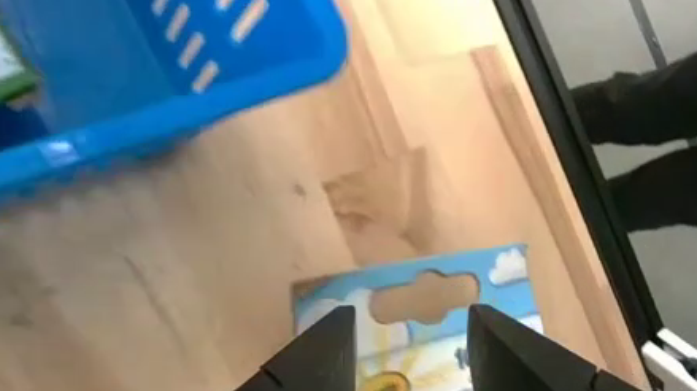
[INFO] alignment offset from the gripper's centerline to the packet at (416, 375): Right: 0.3 cm, then down: 3.4 cm.
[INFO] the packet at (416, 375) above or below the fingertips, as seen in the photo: Below.
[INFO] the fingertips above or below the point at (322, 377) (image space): Above.
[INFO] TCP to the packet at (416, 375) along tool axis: 3.0 cm.
